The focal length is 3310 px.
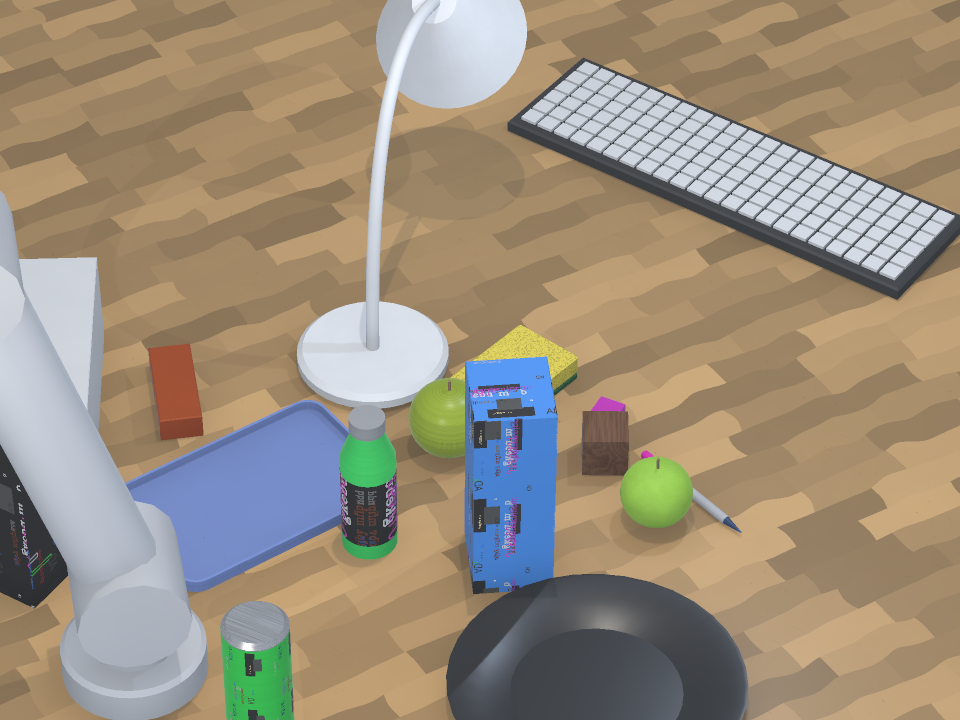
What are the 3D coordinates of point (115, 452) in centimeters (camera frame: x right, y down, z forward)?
(-31.5, 8.0, 286.4)

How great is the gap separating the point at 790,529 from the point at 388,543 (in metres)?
0.34

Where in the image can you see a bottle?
[368,486]

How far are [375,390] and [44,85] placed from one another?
0.58 meters

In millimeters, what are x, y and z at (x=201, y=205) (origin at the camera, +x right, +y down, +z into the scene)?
(-262, -146, 3121)

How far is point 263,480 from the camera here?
9.299 ft

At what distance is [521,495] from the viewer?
2667 mm

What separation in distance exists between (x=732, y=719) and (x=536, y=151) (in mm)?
763

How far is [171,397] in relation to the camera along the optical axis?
288.2 cm

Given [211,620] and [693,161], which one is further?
[693,161]

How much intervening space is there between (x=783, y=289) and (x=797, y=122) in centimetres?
25.4

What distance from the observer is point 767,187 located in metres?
3.12

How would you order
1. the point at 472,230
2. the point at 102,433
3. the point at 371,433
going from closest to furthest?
1. the point at 371,433
2. the point at 102,433
3. the point at 472,230

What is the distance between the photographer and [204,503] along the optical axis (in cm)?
281.3

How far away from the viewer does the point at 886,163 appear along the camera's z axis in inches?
124.96

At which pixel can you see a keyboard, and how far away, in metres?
(739, 177), 3.129 metres

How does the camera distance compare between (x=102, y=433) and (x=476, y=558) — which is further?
(x=102, y=433)

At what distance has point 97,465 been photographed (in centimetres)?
248.9

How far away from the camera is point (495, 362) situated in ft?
8.73
